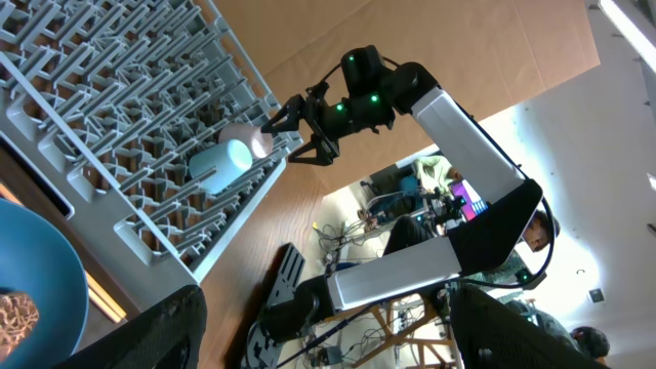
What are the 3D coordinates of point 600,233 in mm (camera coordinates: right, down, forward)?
(2802, 504, 3426)

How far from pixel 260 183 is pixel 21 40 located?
1.389 ft

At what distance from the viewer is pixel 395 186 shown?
142.67 inches

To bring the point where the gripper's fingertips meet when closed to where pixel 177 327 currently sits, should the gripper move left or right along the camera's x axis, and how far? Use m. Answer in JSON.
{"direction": "left", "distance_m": 0.036}

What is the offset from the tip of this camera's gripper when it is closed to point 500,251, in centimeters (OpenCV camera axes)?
(20.6, 4.7, 30.5)

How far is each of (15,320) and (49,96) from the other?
26.3 cm

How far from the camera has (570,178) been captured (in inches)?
128.84

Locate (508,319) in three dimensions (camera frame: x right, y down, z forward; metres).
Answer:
(0.038, 0.029, 0.071)

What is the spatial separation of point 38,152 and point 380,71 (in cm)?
44.3

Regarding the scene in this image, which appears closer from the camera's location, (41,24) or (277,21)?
(41,24)

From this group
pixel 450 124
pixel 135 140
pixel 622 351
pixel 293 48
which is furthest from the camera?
pixel 622 351

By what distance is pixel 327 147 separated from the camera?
0.558 metres

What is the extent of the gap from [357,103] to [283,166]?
1.176 feet

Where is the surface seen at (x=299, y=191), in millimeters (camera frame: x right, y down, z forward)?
(-84, 17, 908)

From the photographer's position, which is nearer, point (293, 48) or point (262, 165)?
point (262, 165)

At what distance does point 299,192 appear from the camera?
905 millimetres

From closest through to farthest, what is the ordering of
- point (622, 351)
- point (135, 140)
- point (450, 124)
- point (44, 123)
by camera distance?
1. point (44, 123)
2. point (450, 124)
3. point (135, 140)
4. point (622, 351)

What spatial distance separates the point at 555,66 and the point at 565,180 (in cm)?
308.5

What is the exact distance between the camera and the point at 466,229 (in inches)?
16.89

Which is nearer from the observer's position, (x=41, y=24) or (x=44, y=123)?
(x=44, y=123)

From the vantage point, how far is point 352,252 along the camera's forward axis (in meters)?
3.013

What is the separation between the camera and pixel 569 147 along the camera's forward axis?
316.0cm

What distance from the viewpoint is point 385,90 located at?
0.490m

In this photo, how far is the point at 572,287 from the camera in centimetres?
372.8

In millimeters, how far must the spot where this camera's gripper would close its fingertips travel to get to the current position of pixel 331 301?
438

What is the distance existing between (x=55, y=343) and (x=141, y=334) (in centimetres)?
34.6

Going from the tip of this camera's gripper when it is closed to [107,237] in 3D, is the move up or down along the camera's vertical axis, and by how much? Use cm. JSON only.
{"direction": "down", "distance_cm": 2.6}
